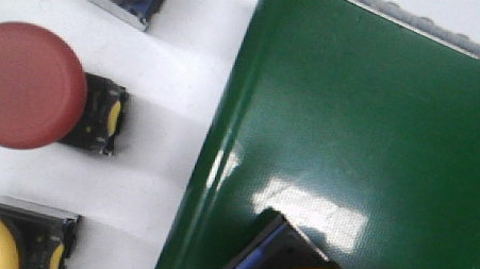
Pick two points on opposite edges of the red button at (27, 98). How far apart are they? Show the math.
Physical span ≈ 3.7 cm
Edge pixels: (27, 23), (27, 148)
Apparent span = 148 − 23 = 125 px
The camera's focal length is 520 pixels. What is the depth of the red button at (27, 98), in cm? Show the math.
Depth = focal length × physical span / apparent span = 520 × 3.7 / 125 = 15.4 cm
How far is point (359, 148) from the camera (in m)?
0.179
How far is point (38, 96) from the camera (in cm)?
15.8
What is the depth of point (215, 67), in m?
0.238
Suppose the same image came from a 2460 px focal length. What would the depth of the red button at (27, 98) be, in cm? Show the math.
Depth = focal length × physical span / apparent span = 2460 × 3.7 / 125 = 72.8 cm
